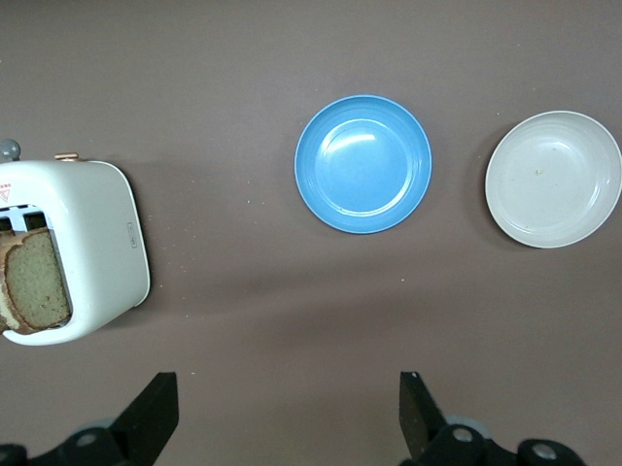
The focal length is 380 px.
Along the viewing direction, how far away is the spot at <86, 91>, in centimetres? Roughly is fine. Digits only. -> 56
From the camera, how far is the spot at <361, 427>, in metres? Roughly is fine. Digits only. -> 0.64
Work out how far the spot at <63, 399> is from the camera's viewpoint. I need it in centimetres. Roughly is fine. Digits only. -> 64
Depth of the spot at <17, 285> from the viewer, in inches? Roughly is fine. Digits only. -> 15
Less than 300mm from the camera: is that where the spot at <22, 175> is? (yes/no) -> No.
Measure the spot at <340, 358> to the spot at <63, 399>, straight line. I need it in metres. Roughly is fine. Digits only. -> 0.48
